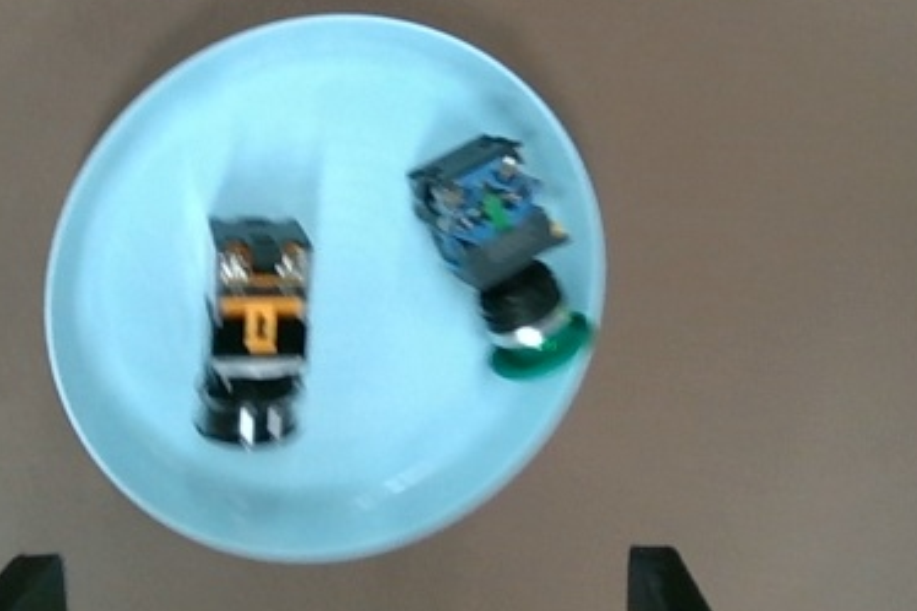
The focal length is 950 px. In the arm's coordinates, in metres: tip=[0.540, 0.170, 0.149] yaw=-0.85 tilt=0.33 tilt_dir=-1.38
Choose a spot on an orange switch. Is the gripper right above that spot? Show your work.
Orange switch: pixel (258, 327)
Where the gripper would land: (254, 317)
Gap right in the picture: about 0.001 m
Gap up in the picture: about -0.003 m
Picture right, in the arm's axes = (cos(yaw), sin(yaw)) = (cos(-0.85), sin(-0.85)) = (0.660, -0.751)
Picture up, in the arm's axes = (-sin(yaw), cos(yaw)) = (0.751, 0.660)
Move = gap right * picture right + gap up * picture up = 0.001 * (0.660, -0.751) + (-0.003) * (0.751, 0.660) = (-0.002, -0.003) m
Goal = tip + move = (0.540, 0.170) + (-0.002, -0.003) = (0.538, 0.167) m
Distance to move = sqrt((-0.002)^2 + (-0.003)^2) = 0.004 m
Lined up (within 0.02 m)? 0.004 < 0.02, so yes
